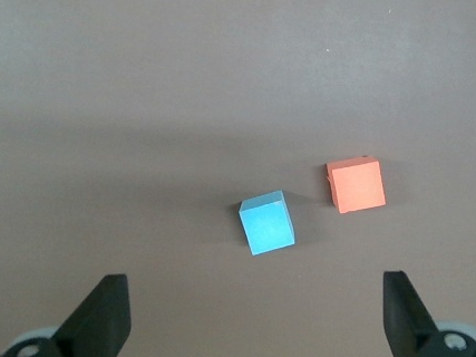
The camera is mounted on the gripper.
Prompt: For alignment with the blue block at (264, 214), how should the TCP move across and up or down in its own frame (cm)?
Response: To center the blue block at (264, 214) on the tool axis, the gripper moves 1.3 cm left and 10.7 cm down.

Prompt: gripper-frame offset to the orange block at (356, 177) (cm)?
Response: Move the gripper 10.5 cm right, 5.9 cm down and 38.8 cm forward.

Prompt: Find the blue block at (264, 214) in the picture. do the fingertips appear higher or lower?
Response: In the picture, the fingertips appear lower than the blue block at (264, 214).

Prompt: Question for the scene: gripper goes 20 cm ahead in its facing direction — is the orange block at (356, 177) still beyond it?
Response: Yes

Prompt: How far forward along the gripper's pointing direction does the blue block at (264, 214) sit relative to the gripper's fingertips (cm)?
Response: 38.8 cm in the pointing direction.

